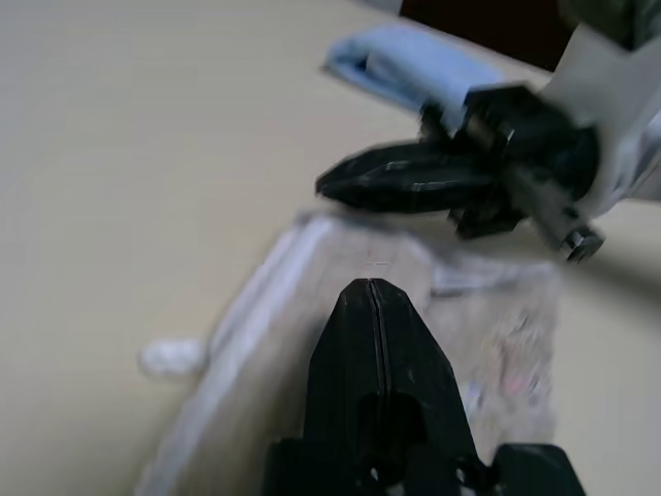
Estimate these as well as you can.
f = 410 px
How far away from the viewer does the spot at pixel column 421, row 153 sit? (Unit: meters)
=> ~0.188m
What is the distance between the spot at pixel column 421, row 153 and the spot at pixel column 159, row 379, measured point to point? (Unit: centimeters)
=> ~15.0cm
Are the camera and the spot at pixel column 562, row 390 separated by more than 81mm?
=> Yes
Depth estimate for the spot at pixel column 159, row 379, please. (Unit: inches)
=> ~6.5in
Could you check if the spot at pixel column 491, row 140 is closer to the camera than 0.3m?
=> Yes
